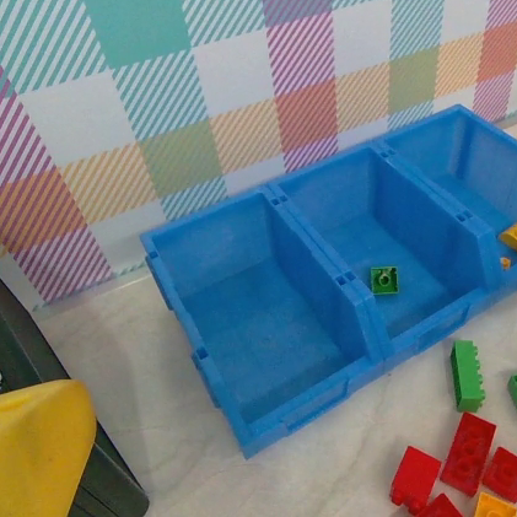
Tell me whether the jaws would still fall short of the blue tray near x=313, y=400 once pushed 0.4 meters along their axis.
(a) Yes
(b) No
(b)
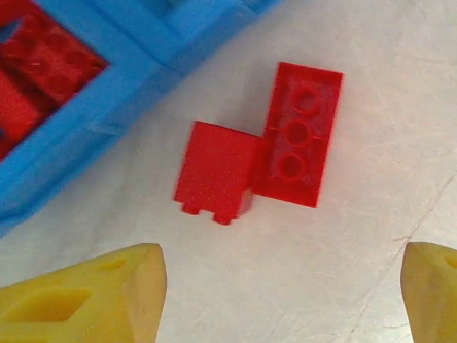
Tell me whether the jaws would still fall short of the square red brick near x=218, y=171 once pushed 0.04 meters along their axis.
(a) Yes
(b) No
(a)
